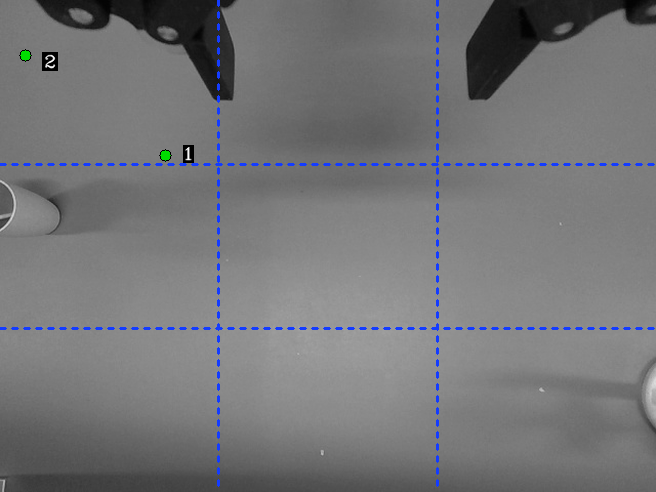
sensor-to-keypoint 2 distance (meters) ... 0.645
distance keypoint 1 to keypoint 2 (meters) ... 0.295
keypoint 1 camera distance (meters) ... 0.619
